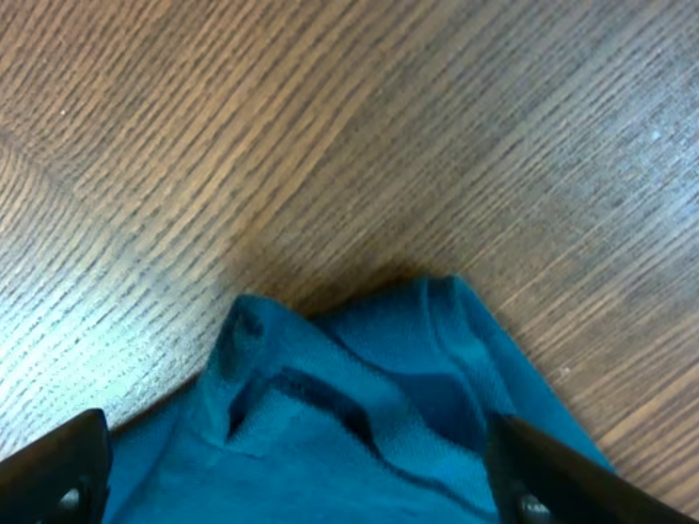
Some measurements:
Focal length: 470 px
how far away is pixel (568, 189) from the camera in this shot Roughly 128 mm.
So how far away from us is pixel (69, 460) in this picture? I'd say 73 mm.
Estimate depth: pixel (510, 278). It's about 135 mm away.
Pixel (510, 278) is how far from pixel (568, 189)? They're about 27 mm apart.
camera-to-pixel (379, 393) minus camera-to-pixel (607, 492)? 57 mm farther.
Give the depth of pixel (562, 386) relative to the camera. Approximately 145 mm.
How far is pixel (306, 166) from me, looking through this camera? The camera is 122 mm from pixel (306, 166).
